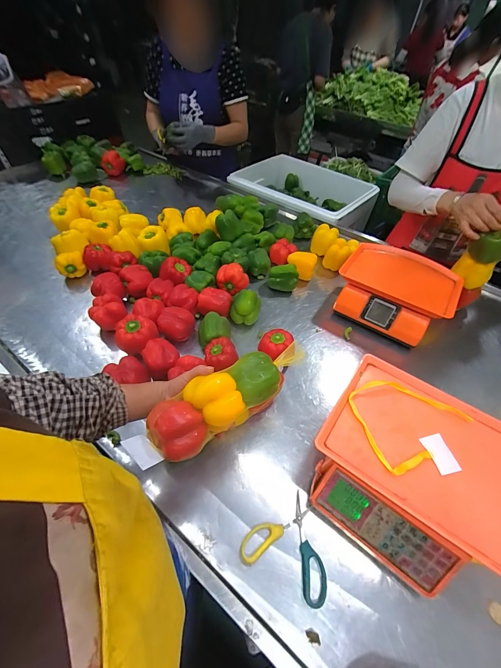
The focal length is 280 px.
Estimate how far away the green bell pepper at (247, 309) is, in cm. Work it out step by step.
Edge pixels: (247, 288), (247, 326)
Actual size parallel to the image plane ~ 10.2 cm
Size in pixels = 326 - 288 = 38 px
Depth = focal length * actual size / size in pixels = 280 * 10.2 / 38 = 75.2 cm
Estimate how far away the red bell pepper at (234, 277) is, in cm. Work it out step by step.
Edge pixels: (215, 279), (249, 279)
Actual size parallel to the image plane ~ 9.6 cm
Size in pixels = 249 - 215 = 34 px
Depth = focal length * actual size / size in pixels = 280 * 9.6 / 34 = 79.1 cm
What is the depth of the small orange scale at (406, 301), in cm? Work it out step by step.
Edge pixels: (341, 266), (453, 317)
Actual size parallel to the image plane ~ 34.8 cm
Size in pixels = sqrt((453 - 341)**2 + (317 - 266)**2) = 123 px
Depth = focal length * actual size / size in pixels = 280 * 34.8 / 123 = 79.2 cm
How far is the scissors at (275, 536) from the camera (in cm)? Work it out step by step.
Edge pixels: (255, 525), (321, 607)
Actual size parallel to the image plane ~ 16.8 cm
Size in pixels = sqrt((321 - 255)**2 + (607 - 525)**2) = 105 px
Depth = focal length * actual size / size in pixels = 280 * 16.8 / 105 = 44.8 cm
